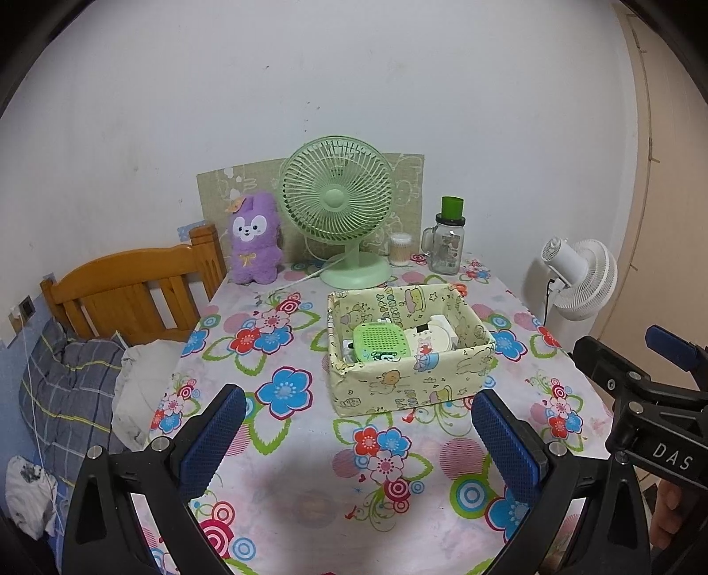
The picture puts the pale yellow cartoon-print storage box at (411,376) at a depth of 11.4 inches.
The camera is separated from the wooden bed headboard at (132,291) by 25.9 inches.
The camera's distance to the spot at pixel (441,452) comes out to 11.0 inches.
Given the spot at pixel (298,372) and the cotton-swab tub at (400,249), the farther one from the lens is the cotton-swab tub at (400,249).
The distance from the camera to the purple plush toy at (255,239) is 23.0 inches.
